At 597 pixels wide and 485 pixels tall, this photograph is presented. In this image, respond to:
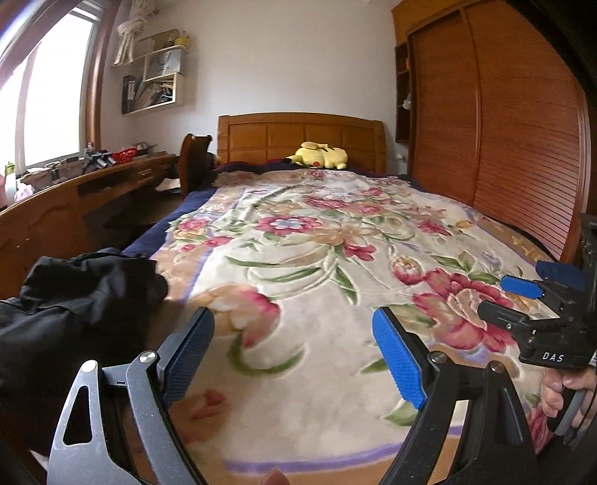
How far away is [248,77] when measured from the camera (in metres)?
1.47

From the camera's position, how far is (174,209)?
1064 millimetres

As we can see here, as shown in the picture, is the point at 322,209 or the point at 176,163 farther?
the point at 176,163

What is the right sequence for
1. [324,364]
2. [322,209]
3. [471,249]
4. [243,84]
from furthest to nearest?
[243,84], [322,209], [471,249], [324,364]

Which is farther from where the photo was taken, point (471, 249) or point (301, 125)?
point (301, 125)

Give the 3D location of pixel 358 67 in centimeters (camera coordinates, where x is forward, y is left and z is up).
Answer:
(146.5, -56.7, 158.6)

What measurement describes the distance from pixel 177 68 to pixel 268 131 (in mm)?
962

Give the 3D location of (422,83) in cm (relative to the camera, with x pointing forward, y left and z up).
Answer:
(114.1, -94.5, 121.8)

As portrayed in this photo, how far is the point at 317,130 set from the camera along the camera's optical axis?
1.65 m

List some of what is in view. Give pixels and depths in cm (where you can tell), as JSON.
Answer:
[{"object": "floral blanket", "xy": [317, 261], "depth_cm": 49.9}, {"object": "black garment", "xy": [74, 298]}]

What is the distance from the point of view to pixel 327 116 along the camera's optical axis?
162.8 cm

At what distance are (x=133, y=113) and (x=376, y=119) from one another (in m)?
2.10

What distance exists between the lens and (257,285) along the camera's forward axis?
0.41 metres

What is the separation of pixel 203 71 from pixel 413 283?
2091mm

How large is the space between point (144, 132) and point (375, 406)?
231.1 cm

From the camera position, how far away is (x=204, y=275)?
0.43 m

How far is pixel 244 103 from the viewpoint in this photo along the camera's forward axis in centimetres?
157.5

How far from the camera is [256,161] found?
1672 millimetres
